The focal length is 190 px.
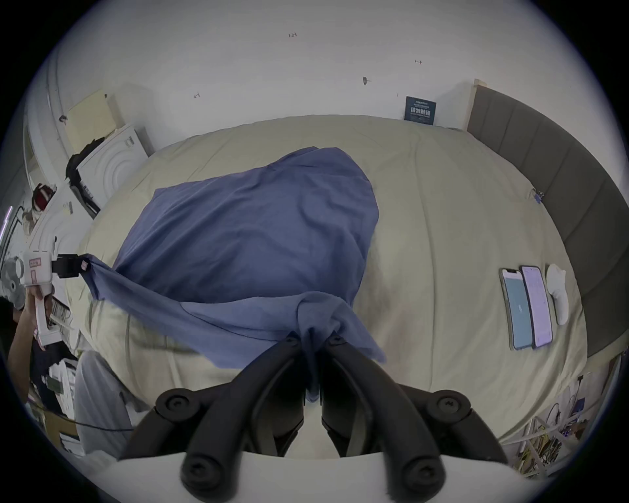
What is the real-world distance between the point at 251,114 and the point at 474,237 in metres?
1.151

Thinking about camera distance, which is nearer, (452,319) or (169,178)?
(452,319)

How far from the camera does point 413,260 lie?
251 mm

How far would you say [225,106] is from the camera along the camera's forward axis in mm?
783

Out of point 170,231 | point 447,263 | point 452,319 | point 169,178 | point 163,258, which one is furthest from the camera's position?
point 169,178

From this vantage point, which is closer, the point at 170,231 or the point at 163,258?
the point at 163,258

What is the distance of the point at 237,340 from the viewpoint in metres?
0.165

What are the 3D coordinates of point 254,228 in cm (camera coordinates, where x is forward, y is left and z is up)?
(30.6, 10.4, 4.0)

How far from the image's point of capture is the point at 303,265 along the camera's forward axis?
0.258m

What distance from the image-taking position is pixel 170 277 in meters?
0.261

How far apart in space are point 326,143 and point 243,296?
47.5cm

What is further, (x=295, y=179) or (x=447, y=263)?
(x=295, y=179)

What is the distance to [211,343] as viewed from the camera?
16.7 cm

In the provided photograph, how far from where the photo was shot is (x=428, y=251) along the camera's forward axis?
256mm

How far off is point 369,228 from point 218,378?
0.992 feet

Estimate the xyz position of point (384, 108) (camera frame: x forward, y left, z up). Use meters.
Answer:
(0.739, -0.363, 0.748)

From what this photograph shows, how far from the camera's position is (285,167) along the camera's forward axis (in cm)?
36.4

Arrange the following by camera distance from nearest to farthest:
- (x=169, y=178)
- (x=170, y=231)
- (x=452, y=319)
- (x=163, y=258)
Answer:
(x=452, y=319), (x=163, y=258), (x=170, y=231), (x=169, y=178)

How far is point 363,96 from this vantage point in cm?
70.7

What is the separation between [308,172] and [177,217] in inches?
12.18

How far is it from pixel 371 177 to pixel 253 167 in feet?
0.989

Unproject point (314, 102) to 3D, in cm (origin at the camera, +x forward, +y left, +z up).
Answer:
(76.3, 0.2, 77.8)

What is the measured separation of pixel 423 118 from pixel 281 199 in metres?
0.978
